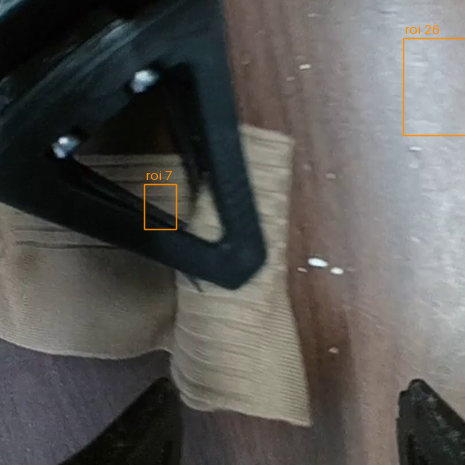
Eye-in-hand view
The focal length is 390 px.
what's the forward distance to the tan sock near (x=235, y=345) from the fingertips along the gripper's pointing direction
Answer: About 0.026 m
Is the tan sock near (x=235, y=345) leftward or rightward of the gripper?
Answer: Left
